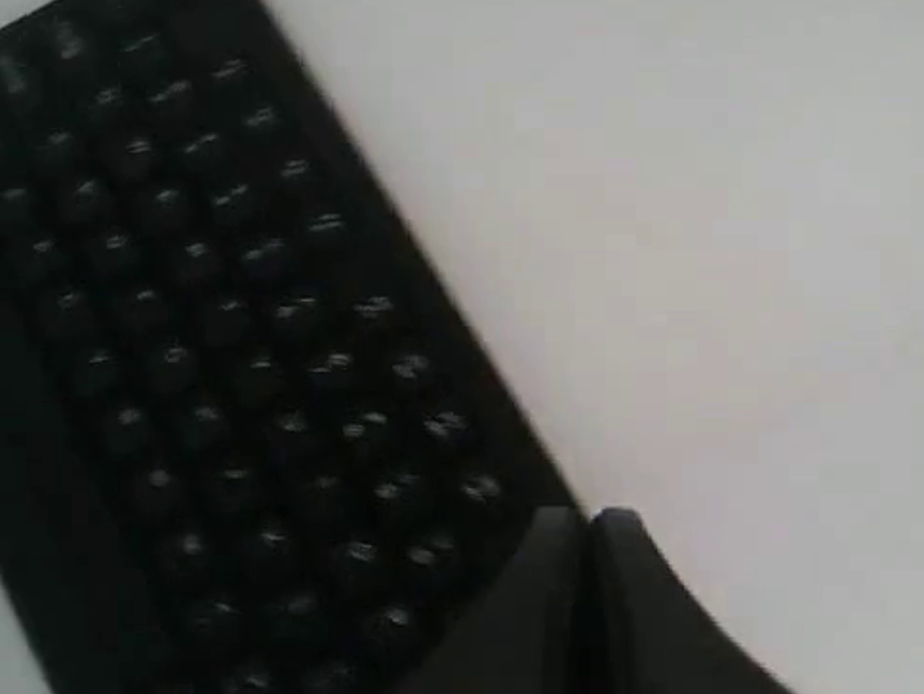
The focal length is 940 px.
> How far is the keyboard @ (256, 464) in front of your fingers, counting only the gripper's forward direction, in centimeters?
12 centimetres.
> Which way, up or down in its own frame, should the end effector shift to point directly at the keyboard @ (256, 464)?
Down.
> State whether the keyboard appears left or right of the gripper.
Left.
